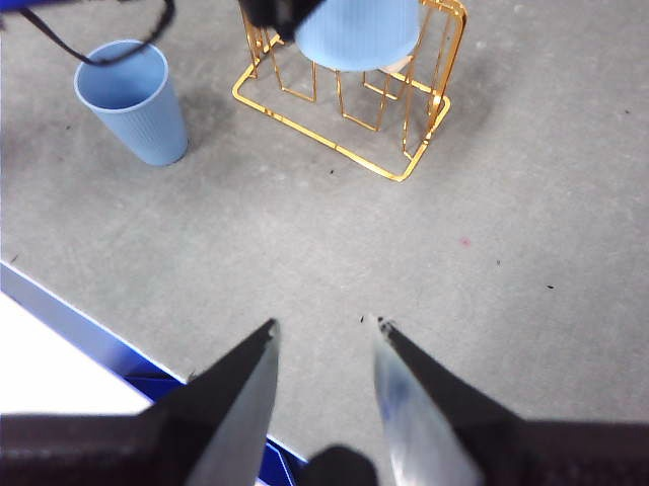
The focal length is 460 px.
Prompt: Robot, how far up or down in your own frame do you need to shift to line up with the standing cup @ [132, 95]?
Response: The standing cup @ [132, 95] is 4.2cm up.

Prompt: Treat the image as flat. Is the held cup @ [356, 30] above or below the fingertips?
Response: In the image, the held cup @ [356, 30] is above the fingertips.

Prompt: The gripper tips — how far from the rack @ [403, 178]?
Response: It measures 38.5cm.

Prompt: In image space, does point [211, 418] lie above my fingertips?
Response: No.

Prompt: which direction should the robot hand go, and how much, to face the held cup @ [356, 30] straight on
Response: 1.5cm to the right and 9.2cm up.

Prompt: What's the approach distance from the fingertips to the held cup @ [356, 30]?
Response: Still 22.9cm.

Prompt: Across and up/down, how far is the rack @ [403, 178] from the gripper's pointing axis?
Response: Move the gripper 7.5cm to the right and 4.2cm down.

